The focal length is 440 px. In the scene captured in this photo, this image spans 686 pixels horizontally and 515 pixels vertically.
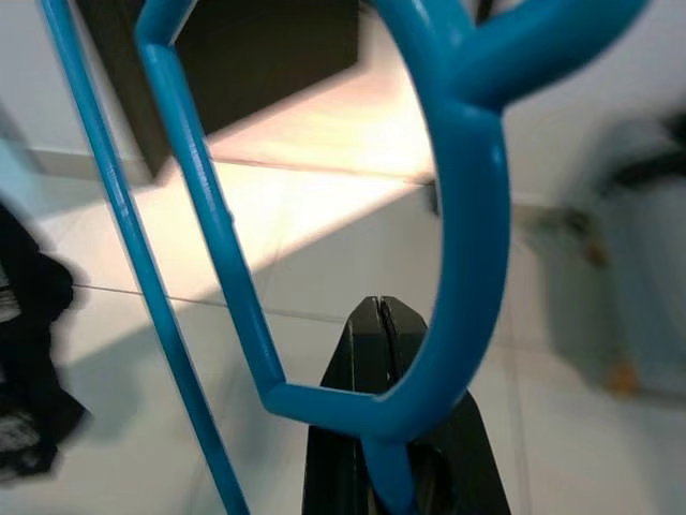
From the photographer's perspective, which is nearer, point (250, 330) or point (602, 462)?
point (250, 330)

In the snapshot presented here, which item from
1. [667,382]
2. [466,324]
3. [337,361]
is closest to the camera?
[466,324]

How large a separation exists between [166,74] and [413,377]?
0.085 metres

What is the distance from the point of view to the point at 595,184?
978 millimetres

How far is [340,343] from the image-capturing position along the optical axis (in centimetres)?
8.6

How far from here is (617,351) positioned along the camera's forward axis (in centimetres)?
89.8

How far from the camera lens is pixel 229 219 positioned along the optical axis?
0.091 metres

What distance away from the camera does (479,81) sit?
6.8 centimetres

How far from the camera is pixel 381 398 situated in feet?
0.205

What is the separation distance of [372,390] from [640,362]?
0.979 meters

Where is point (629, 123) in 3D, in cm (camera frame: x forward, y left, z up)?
(86.7, -57.2, 25.7)

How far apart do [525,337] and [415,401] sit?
3.065ft

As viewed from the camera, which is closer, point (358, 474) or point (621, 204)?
point (358, 474)

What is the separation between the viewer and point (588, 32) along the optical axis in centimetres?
6.7

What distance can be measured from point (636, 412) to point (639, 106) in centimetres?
59.1

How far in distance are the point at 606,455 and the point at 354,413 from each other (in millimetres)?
950

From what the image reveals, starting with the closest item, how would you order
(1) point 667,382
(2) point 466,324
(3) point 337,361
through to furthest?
(2) point 466,324 < (3) point 337,361 < (1) point 667,382

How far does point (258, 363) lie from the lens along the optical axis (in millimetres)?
83

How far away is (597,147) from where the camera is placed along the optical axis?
0.913 meters

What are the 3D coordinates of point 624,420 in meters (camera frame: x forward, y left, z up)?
(0.831, -0.538, -0.318)

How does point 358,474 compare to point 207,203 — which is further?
point 207,203

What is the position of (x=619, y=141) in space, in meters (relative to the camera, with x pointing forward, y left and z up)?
(0.891, -0.567, 0.229)
